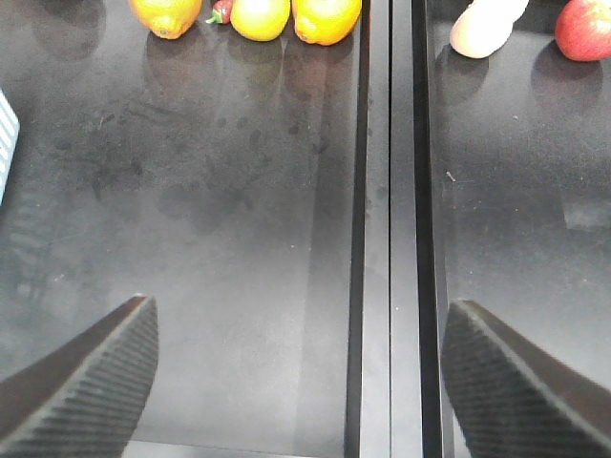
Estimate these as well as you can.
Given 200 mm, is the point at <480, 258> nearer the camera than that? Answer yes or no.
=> no
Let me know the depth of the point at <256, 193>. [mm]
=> ~538 mm
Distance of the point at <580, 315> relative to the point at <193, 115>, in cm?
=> ~49 cm
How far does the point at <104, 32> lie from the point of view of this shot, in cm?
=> ~65 cm
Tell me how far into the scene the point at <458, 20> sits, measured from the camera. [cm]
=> ~63 cm
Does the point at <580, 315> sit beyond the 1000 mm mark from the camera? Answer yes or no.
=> no
